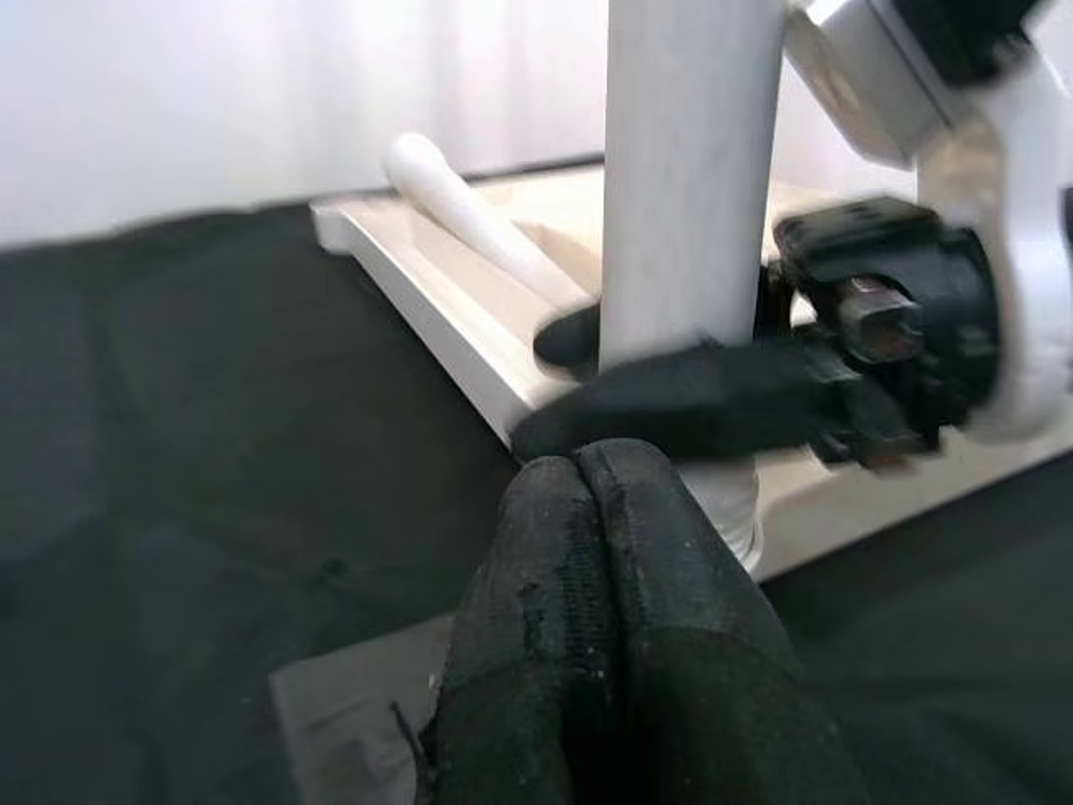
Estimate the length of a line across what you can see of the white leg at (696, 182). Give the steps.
True size ~ 3.6 cm
Endpoints: (607, 180), (766, 184)
Apparent size = sqrt((766 - 607)**2 + (184 - 180)**2) = 159 px
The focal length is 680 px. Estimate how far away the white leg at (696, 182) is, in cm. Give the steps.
Distance from the camera = focal length * true size / apparent size = 680 * 3.6 / 159 = 15.4 cm
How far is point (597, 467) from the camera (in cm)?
8.4
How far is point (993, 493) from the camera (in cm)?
26.9
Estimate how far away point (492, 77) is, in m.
0.790
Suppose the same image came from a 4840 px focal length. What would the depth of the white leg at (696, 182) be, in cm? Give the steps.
Distance from the camera = focal length * true size / apparent size = 4840 * 3.6 / 159 = 109.6 cm
